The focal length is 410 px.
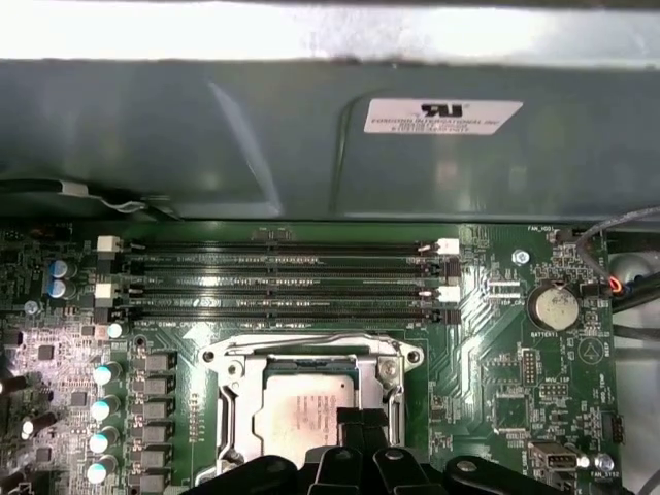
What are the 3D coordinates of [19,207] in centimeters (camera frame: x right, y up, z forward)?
(-12.6, 1.8, 16.3)

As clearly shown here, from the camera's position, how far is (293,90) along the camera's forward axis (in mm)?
74

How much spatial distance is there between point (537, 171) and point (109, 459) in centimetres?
20.7

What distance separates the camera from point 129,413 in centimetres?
18.4

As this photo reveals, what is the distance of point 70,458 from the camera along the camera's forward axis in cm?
18.1

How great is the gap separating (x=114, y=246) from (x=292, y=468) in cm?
12.4

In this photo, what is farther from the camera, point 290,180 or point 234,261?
point 234,261

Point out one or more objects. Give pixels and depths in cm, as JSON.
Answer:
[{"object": "cpu cover", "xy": [310, 361], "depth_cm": 18.5}, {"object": "seated silver-grey cpu", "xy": [300, 418], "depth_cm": 17.8}]

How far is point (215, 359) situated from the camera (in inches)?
7.32

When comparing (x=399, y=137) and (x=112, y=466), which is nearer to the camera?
(x=399, y=137)

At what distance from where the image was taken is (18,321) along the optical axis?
0.612 feet

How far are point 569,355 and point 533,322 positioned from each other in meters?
0.023

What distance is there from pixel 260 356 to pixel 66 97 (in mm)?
130

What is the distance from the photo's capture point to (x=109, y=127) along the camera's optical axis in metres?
0.097

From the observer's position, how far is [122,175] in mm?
139

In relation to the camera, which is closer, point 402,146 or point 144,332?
point 402,146

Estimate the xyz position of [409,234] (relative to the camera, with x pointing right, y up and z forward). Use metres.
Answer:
(0.038, 0.009, 0.193)

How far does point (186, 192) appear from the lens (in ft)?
0.524
